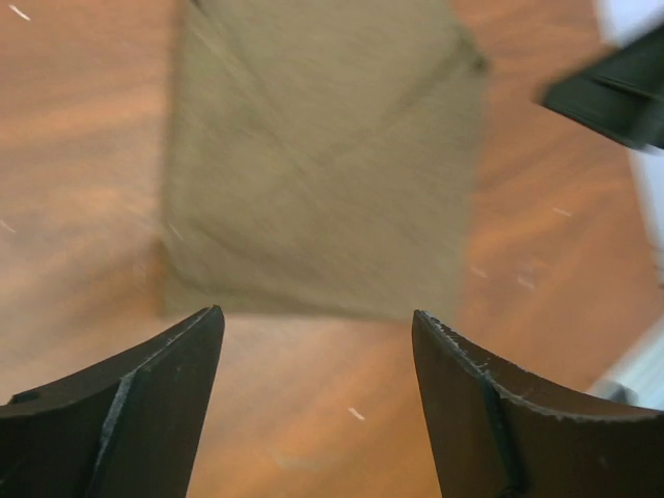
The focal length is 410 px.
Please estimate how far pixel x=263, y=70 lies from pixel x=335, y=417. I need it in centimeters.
25.2 cm.
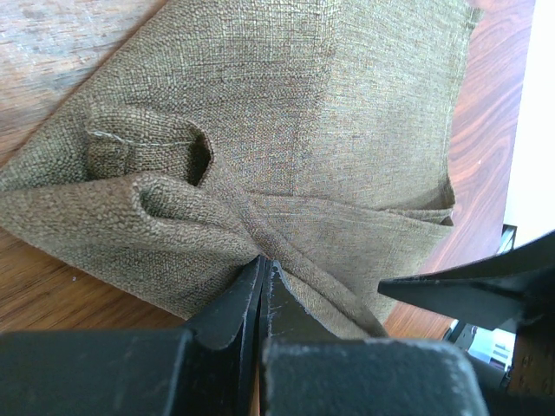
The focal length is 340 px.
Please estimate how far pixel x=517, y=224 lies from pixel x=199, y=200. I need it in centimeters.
64.2 cm.
